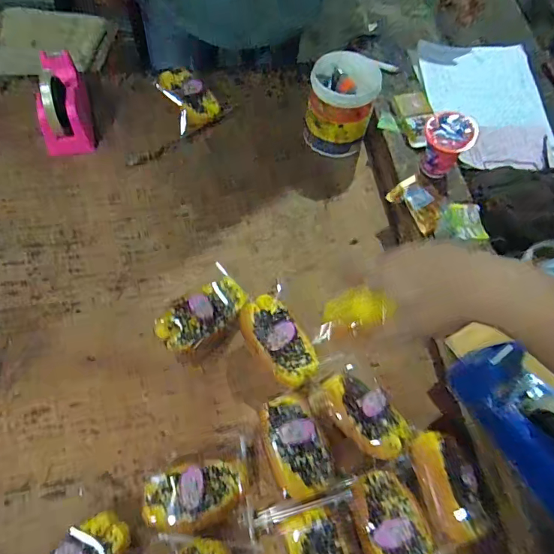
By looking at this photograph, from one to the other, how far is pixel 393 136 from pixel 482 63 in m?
0.32

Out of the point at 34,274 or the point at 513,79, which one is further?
the point at 513,79

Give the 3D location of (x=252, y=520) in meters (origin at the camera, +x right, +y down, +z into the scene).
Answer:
(-0.027, 0.272, 0.495)

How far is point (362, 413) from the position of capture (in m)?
0.52

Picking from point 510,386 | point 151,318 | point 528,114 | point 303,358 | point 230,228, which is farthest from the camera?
point 528,114

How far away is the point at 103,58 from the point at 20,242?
72.3 centimetres

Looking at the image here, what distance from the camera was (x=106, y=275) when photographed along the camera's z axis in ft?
2.11

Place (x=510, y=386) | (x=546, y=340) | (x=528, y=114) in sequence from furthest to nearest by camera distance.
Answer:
1. (x=528, y=114)
2. (x=510, y=386)
3. (x=546, y=340)

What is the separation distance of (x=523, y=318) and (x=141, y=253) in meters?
0.52

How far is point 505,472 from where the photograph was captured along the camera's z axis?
19.69 inches

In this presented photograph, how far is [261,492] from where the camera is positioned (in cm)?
52.0

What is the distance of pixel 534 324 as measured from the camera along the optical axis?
28.6 centimetres

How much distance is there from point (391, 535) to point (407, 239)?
1.279ft

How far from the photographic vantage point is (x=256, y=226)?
0.69 m

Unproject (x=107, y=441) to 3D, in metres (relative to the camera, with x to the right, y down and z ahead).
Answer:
(-0.205, 0.199, 0.537)

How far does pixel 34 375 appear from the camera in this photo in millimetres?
566

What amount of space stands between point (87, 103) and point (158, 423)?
0.56 meters

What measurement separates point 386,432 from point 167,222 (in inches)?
17.06

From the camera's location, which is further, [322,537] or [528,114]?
[528,114]

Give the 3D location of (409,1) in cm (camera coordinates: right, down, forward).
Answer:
(56.2, -117.0, 188.0)

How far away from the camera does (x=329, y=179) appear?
743mm

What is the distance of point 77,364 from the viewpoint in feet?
1.89

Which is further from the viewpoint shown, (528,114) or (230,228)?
(528,114)
